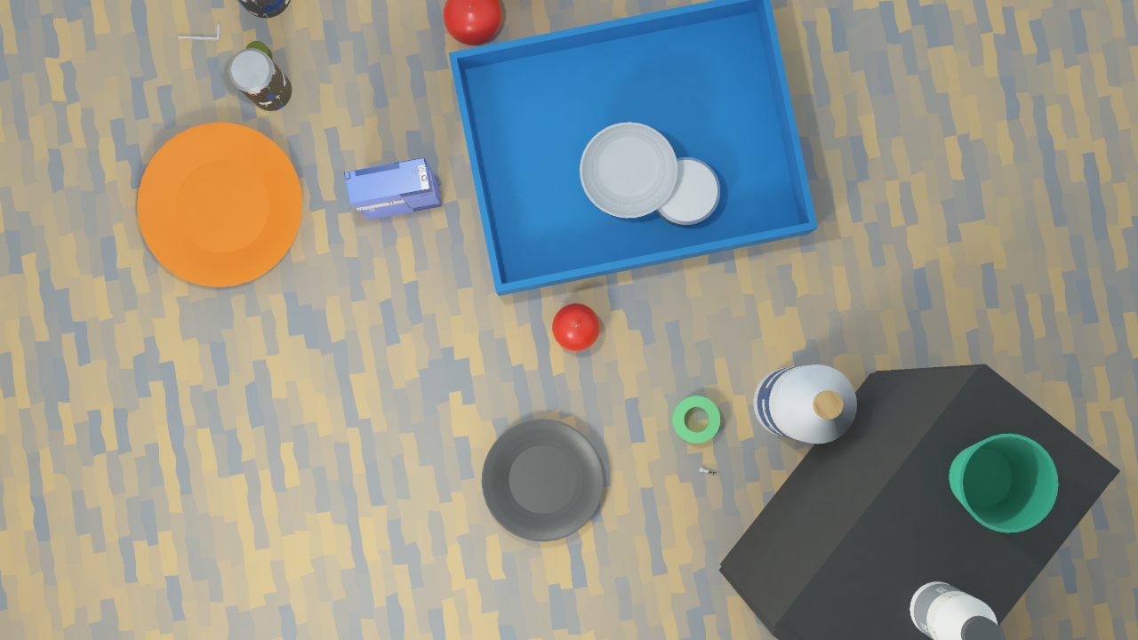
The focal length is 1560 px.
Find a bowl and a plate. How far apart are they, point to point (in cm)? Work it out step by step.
Bowl: at (629, 170), depth ≈ 194.0 cm
Plate: at (220, 204), depth ≈ 197.6 cm
Offset in the image plane ≈ 51.8 cm
Depth offset = 197.6 − 194.0 = 3.6 cm
Total distance = √(offset in the image plane² + depth offset²) = √(51.8² + 3.6²) = 51.9 cm
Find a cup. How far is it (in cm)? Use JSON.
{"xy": [1005, 482], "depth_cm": 144.1}
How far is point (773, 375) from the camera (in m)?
1.89
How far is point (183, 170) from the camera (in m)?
1.98
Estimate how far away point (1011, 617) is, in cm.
195.6
